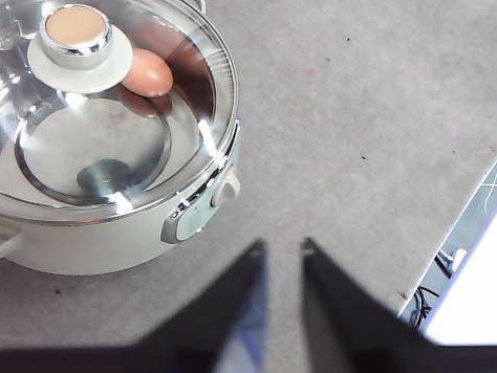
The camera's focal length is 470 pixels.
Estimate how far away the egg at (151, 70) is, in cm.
45.9
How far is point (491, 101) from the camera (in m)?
0.651
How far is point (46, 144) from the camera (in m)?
0.443
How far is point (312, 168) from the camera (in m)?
0.541
